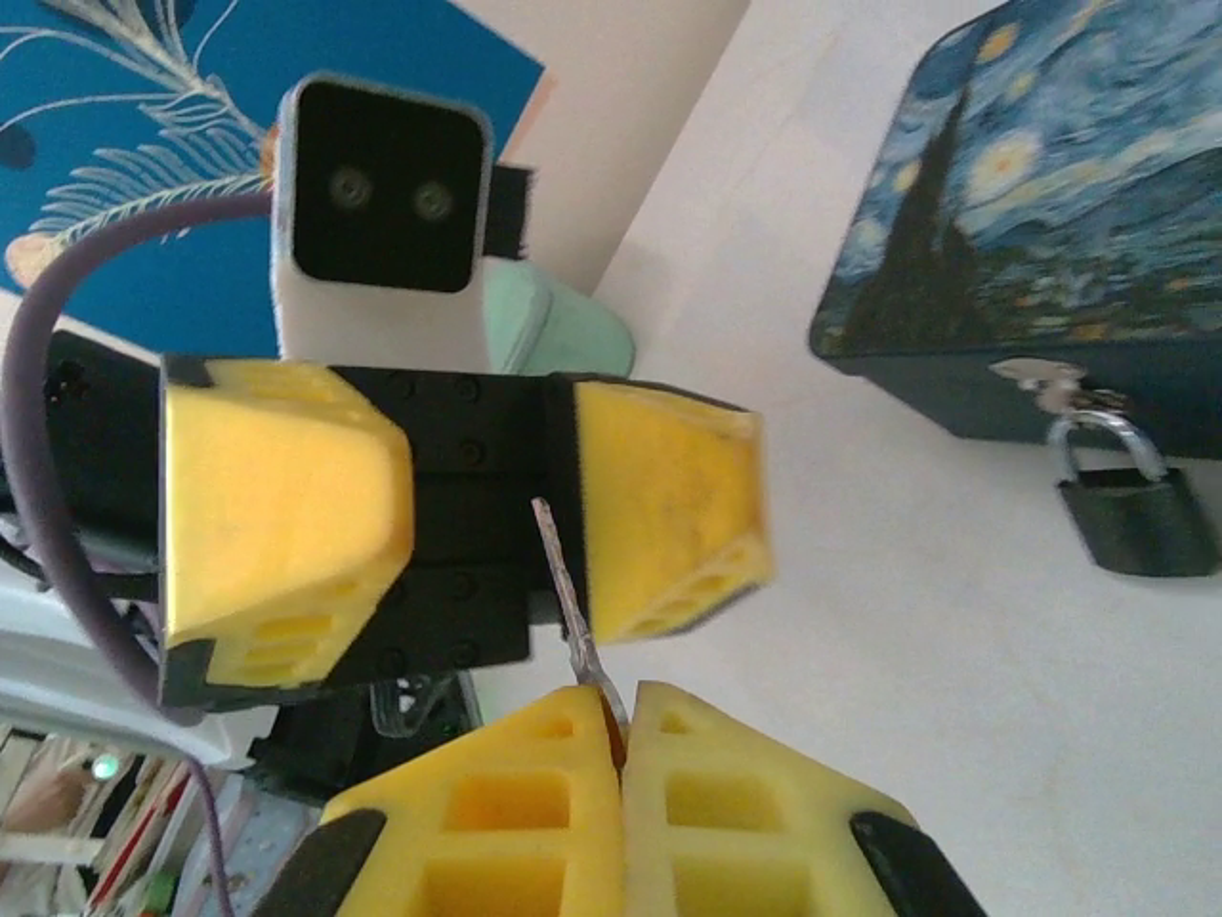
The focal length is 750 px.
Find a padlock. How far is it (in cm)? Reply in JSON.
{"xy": [1138, 516], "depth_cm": 19.3}
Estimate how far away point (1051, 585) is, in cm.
23.0
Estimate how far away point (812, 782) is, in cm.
6.9
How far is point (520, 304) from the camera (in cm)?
57.5
